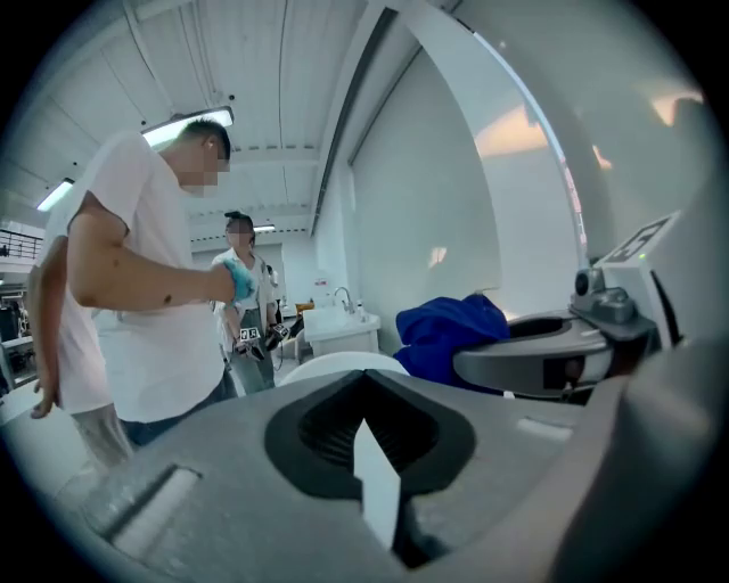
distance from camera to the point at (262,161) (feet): 5.5
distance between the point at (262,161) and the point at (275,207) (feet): 5.7
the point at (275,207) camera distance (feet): 10.8
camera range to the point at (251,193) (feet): 8.2
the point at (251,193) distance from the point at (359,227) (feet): 7.6
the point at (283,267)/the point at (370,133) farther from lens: point at (283,267)
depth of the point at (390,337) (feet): 4.6
